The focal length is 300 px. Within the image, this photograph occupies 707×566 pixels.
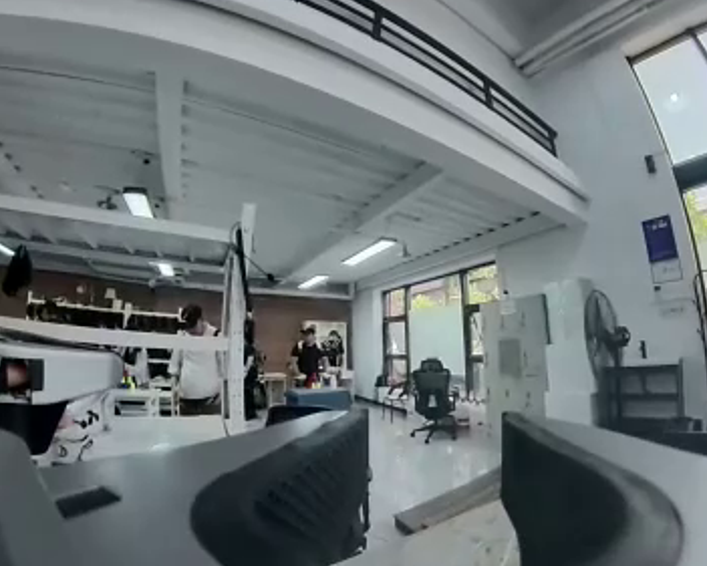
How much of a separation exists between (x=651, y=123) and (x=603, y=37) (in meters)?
1.559

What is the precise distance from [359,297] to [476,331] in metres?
2.775

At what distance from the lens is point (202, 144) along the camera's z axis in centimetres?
229.3

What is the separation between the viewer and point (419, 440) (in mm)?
3868

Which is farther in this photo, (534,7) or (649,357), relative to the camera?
(534,7)

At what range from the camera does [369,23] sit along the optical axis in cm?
196.9

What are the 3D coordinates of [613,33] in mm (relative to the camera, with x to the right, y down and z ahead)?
(3081, -3268, 2217)

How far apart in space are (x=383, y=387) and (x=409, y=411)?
1.030 metres

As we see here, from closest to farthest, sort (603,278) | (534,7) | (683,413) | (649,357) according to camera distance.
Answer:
(683,413) < (649,357) < (603,278) < (534,7)

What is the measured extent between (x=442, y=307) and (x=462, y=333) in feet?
2.141

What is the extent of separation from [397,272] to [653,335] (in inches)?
171.41

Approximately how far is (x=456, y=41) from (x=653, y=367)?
4047 millimetres

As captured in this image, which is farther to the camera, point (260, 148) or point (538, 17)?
point (538, 17)

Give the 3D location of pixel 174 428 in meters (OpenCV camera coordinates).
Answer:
(-0.879, 0.678, 1.367)

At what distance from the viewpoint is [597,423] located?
2.099 metres

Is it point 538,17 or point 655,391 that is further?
point 538,17

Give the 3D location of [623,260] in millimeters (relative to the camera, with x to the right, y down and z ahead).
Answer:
(2741, -206, 2327)

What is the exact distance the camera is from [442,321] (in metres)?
5.190

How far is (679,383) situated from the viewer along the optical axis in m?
1.598

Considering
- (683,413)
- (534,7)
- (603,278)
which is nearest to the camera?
(683,413)

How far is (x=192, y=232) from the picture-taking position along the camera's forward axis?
1263mm

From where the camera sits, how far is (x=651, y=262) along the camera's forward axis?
205.6 cm

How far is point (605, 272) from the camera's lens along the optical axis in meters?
2.499
